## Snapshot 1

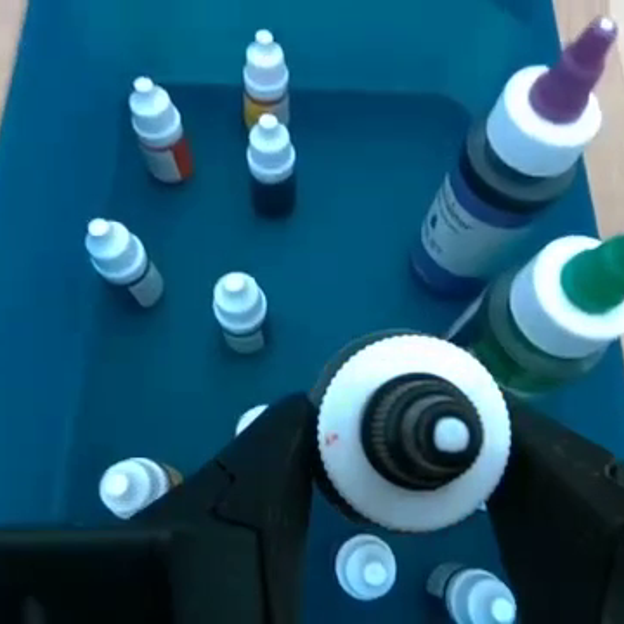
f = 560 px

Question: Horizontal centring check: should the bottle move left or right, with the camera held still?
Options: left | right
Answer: left

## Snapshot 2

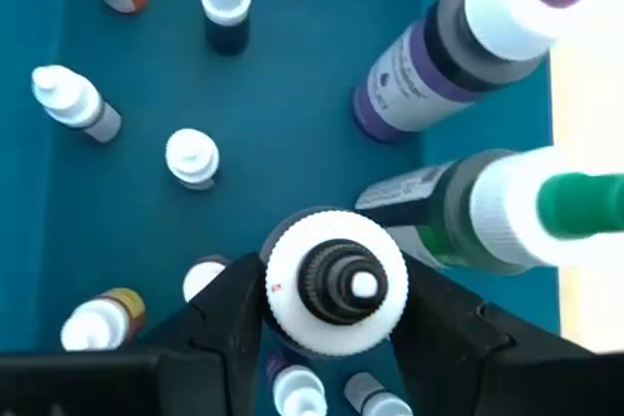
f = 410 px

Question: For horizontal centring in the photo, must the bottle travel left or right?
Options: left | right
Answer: right

